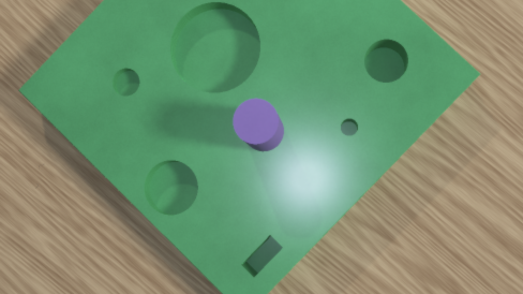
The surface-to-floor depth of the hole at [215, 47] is 0.4 inches.
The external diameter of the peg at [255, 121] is 0.9 inches.
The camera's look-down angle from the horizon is 80°.
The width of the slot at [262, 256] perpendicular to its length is 0.4 inches.
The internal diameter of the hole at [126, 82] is 0.7 inches.
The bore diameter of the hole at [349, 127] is 0.4 inches.
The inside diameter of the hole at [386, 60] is 1.0 inches.
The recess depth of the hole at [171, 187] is 0.4 inches.
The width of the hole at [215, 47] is 2.1 inches.
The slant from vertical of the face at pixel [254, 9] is 90°.
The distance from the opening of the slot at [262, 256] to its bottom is 0.8 inches.
